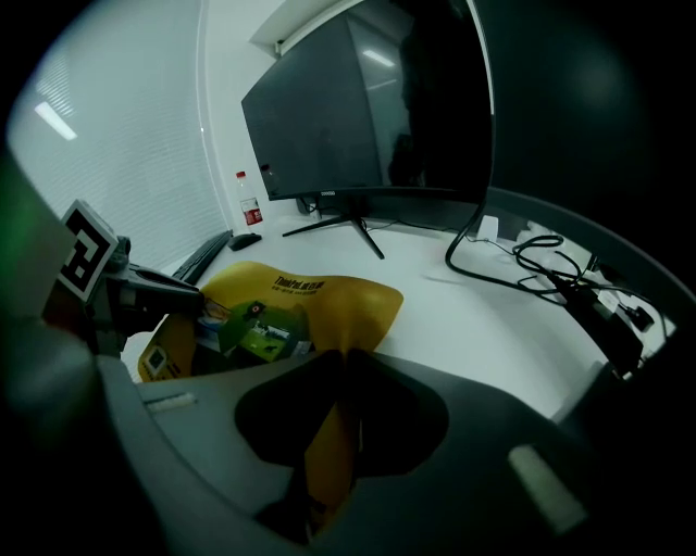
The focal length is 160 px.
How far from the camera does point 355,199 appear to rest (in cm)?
42.6

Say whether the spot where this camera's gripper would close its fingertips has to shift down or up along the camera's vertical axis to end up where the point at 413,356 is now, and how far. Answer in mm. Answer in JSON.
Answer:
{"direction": "down", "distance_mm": 21}

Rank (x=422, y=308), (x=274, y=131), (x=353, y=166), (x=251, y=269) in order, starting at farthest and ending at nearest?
(x=274, y=131) → (x=353, y=166) → (x=251, y=269) → (x=422, y=308)

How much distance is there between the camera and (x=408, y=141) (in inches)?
7.77

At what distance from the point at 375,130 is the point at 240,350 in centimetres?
35.3

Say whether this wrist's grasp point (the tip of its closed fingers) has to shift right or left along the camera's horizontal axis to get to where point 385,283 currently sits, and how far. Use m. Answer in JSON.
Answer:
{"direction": "right", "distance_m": 0.058}

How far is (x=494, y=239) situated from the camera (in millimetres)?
266

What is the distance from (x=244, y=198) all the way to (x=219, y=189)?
0.805 feet

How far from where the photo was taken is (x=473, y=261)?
0.787 ft

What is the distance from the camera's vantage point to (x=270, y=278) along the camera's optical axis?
0.225 meters

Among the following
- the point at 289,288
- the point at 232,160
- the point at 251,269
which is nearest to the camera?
the point at 289,288

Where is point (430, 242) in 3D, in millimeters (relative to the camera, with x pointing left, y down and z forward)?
(-167, -63, 313)

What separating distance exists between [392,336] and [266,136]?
1.815 ft

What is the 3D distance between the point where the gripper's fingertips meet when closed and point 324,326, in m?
0.046

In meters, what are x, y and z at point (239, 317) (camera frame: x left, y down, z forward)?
(0.132, 0.054, 0.175)

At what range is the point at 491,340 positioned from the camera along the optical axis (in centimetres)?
12.6

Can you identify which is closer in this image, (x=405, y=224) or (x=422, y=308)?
(x=422, y=308)

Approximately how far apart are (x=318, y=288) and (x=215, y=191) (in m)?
0.768

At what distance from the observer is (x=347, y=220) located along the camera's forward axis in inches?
17.32

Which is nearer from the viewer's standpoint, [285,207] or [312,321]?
[312,321]

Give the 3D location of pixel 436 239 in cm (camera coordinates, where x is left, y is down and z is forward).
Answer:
(-18.8, -7.3, 32.3)

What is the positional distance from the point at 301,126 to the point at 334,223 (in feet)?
0.822

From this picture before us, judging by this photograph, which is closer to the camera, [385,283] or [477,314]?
[477,314]

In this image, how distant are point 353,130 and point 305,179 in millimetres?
183

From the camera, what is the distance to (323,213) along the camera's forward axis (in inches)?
21.98

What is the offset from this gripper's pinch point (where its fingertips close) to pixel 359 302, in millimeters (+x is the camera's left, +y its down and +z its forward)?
(-17, -26, 43)

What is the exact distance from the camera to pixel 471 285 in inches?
7.68
